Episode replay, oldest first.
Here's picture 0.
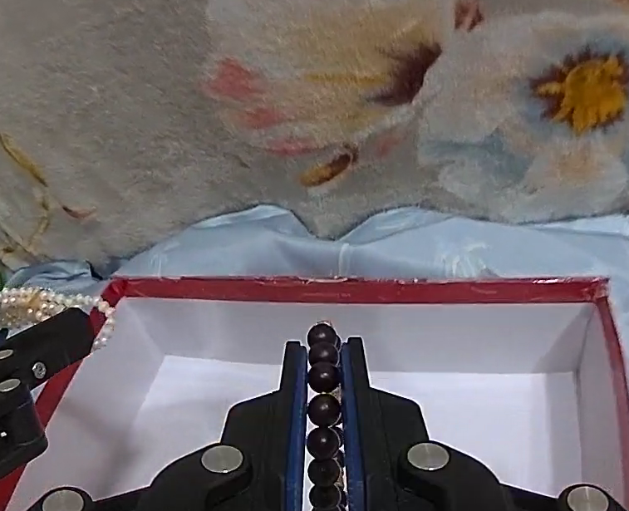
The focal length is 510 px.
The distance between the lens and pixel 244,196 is four hundred thirty-six millimetres.
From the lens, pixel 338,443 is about one hundred nineteen millimetres away.
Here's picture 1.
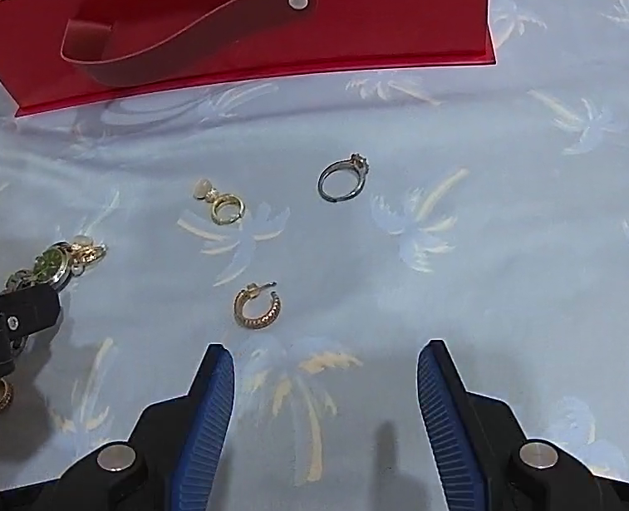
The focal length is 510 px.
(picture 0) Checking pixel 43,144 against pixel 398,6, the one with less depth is pixel 398,6.
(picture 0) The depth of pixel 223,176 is four hundred twenty-one millimetres.
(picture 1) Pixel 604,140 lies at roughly two hundred ten millimetres from the camera.
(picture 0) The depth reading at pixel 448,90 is three hundred twenty millimetres.
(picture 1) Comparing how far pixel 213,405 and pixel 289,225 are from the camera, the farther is pixel 289,225.
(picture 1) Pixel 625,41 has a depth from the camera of two hundred forty-seven millimetres.
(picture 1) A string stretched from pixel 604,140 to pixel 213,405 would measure two hundred seven millimetres.
